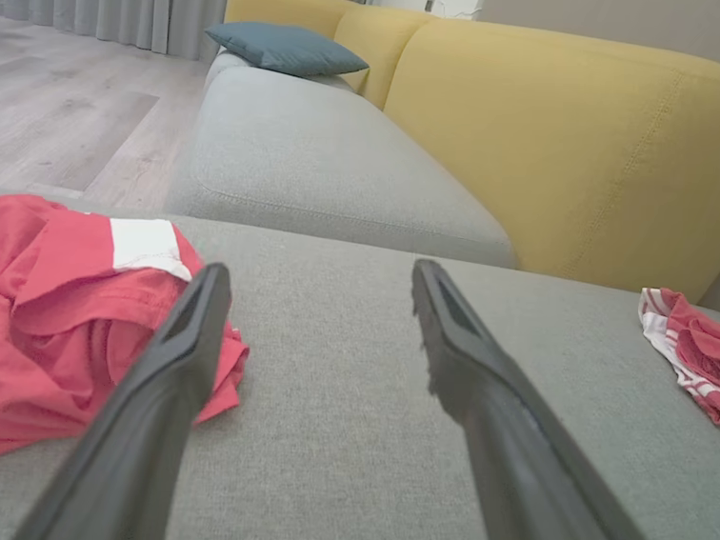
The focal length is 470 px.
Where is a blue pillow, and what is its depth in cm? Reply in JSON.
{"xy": [285, 50], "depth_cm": 164.9}
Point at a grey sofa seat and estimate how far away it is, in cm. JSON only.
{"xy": [302, 164], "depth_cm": 74.3}
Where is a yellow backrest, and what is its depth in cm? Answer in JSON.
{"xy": [615, 142], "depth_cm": 66.7}
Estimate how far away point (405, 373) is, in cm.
31.7
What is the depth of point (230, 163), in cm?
70.2
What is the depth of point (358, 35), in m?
2.148
